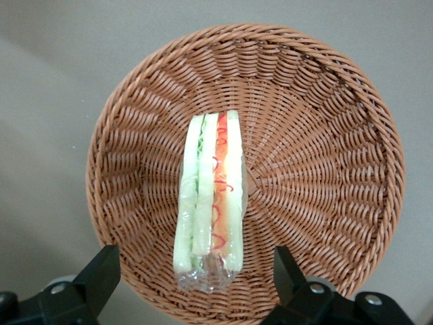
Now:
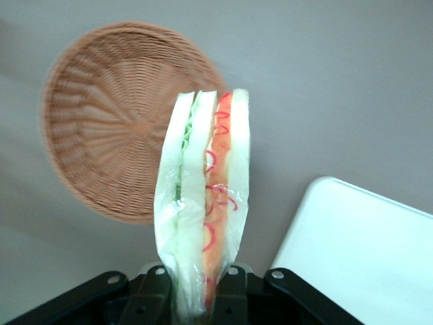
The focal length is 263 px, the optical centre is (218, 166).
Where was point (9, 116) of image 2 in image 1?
[32, 118]
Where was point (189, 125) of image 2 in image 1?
moved
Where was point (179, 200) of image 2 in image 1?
moved
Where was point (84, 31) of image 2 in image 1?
[185, 24]
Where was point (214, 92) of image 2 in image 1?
moved
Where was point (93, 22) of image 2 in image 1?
[201, 14]
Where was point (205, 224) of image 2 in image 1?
moved
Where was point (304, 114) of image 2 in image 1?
out of view
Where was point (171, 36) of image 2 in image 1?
[345, 67]
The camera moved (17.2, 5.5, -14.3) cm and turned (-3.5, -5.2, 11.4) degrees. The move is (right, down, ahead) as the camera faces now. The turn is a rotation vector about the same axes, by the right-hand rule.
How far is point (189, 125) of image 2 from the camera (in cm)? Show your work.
Same point in image 1: it moved, so can't triangulate
Depth by eye ≈ 14.4 cm
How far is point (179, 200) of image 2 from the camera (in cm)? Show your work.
Same point in image 1: it moved, so can't triangulate
Depth by eye ≈ 12.0 cm
